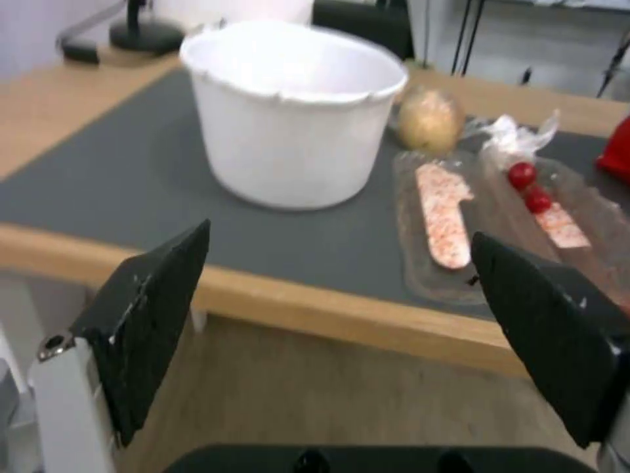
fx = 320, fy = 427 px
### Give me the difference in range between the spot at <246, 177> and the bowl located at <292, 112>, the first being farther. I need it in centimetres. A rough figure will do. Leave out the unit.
4

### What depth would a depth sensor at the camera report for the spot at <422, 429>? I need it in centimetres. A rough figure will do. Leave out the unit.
101

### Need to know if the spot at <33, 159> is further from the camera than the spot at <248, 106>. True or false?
True

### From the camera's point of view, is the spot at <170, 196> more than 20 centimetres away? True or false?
True

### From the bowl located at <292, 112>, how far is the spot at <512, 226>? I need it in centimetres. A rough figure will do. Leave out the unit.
23

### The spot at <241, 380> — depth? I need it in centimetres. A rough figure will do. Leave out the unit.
107

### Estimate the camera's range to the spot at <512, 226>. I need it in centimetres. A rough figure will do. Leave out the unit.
32

